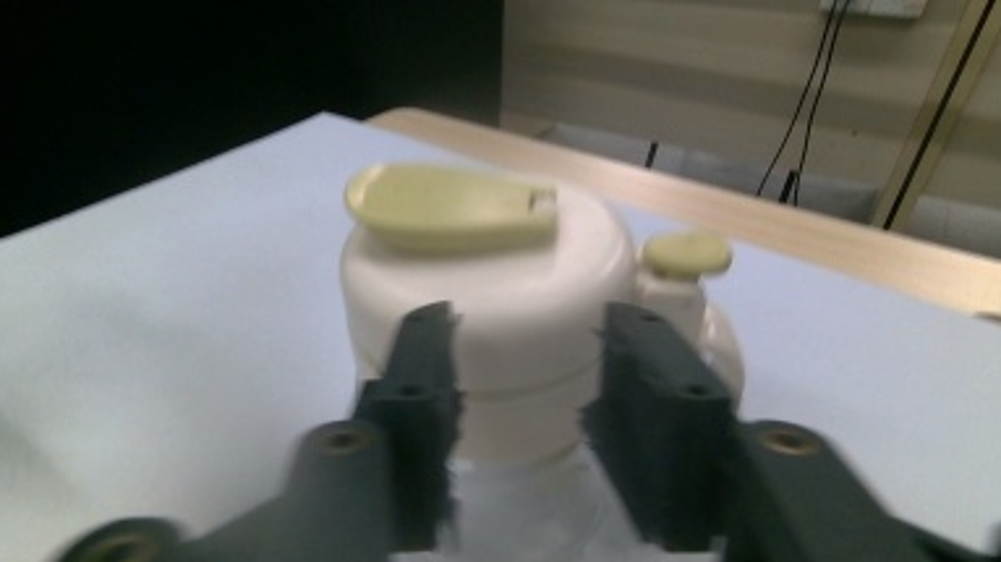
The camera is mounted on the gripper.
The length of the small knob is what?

It's about 0.021 m long.

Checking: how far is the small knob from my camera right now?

It's about 0.140 m away.

